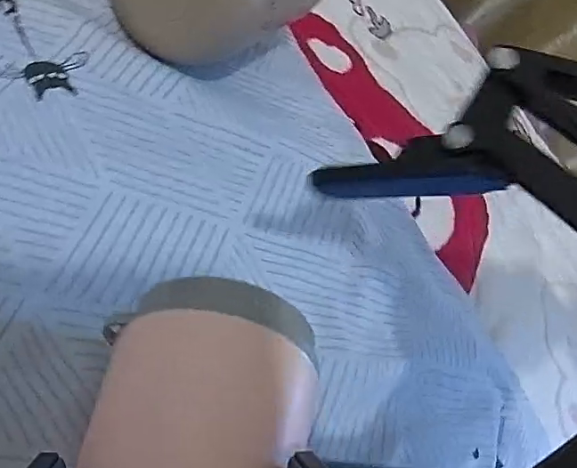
### Depth order question: does the pale blue cloth at (76, 192) come after the surface at (239, 78) going away from the camera? True or false?
false

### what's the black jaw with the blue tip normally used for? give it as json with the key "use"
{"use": "gripping and picking up objects"}

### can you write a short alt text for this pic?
a close-up from a gripper's camera shows a pinkish object with a grey end on patterned pale blue fabric.

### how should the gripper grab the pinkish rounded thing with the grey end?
close the jaws gently on opposite sides of its body so it doesn't slip or roll away.

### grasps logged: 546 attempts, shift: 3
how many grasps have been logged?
546 attempts

